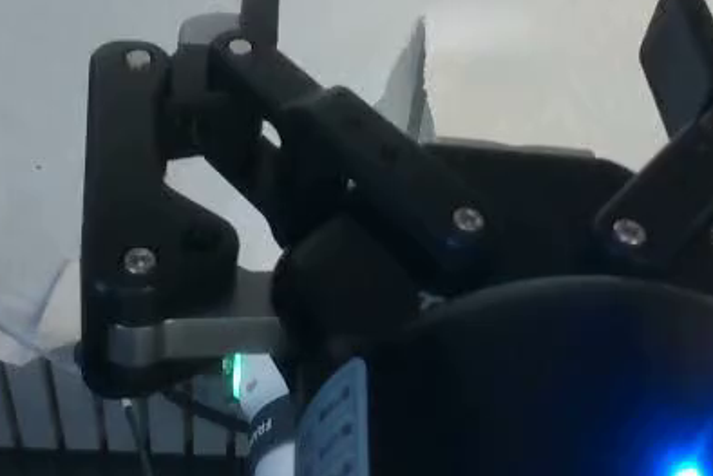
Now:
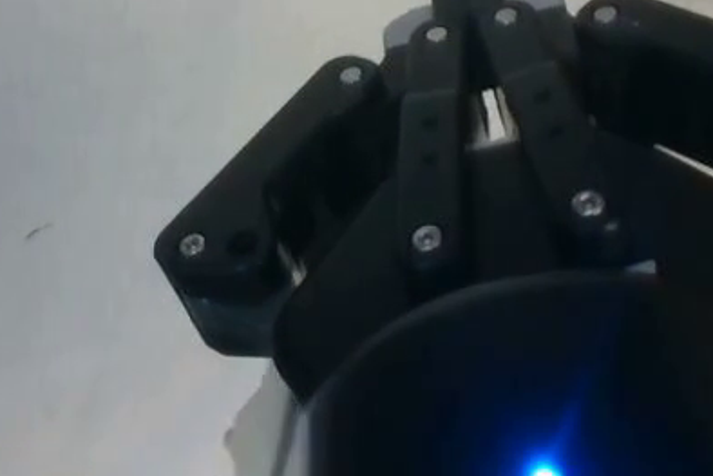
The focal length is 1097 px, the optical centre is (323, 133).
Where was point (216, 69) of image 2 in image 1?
out of view
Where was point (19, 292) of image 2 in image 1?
[169, 2]
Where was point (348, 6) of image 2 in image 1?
out of view
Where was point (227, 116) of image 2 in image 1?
out of view
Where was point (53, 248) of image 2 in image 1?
out of view
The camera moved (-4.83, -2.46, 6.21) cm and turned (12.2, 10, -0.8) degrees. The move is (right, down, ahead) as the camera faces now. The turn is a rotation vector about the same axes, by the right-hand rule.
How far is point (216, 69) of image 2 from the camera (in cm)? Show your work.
In image 1: out of view, so can't triangulate
Depth ≈ 52.6 cm
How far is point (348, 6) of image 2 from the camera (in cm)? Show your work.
In image 1: out of view, so can't triangulate
Depth ≈ 51.4 cm
